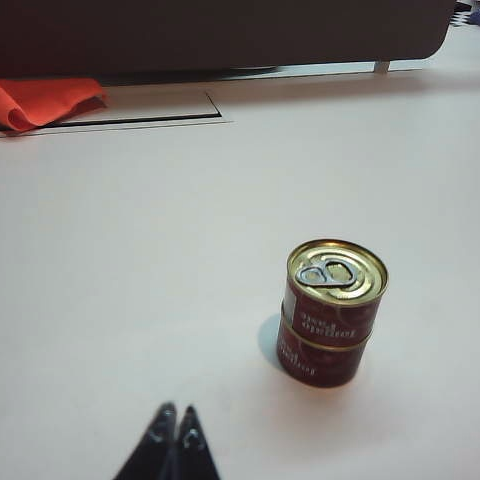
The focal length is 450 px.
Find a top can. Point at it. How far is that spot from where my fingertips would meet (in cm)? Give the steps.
Where the fingertips would meet: pixel (178, 423), depth ≈ 9.5 cm
Top can: pixel (337, 272), depth ≈ 24.8 cm
Forward = object depth - fingertip depth = 24.8 - 9.5 = 15.3 cm
Right of the fingertips ≈ 7.2 cm
Down from the fingertips ≈ -2.1 cm
Straight-line distance = √(forward² + right² + down²) = √(15.3² + 7.2² + (-2.1)²) = 17.0 cm
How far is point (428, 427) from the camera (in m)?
0.257
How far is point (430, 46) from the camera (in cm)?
75.6
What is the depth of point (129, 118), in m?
0.585
